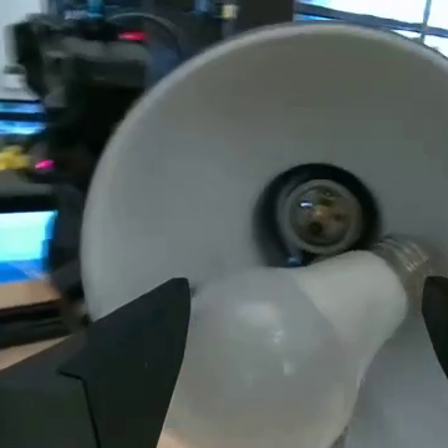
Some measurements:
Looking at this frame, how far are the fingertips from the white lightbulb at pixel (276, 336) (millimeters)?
15
